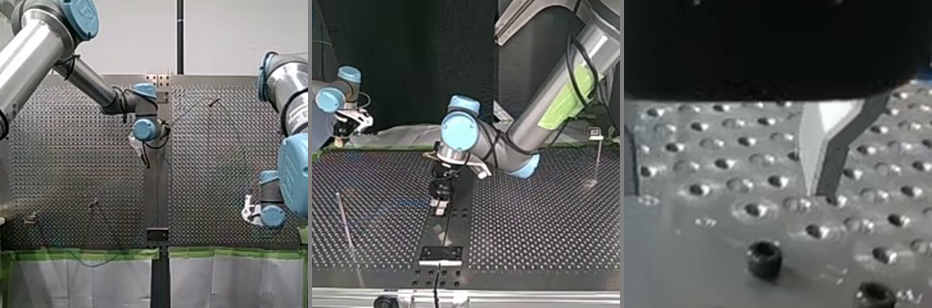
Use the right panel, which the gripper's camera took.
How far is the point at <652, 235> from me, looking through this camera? 18.2 centimetres from the camera.
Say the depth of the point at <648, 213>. 19.1 centimetres.
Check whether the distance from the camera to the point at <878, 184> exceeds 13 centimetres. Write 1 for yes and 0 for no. 1
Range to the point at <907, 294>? It's roughly 17.9 centimetres from the lens.
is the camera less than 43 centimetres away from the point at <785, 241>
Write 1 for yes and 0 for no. 1
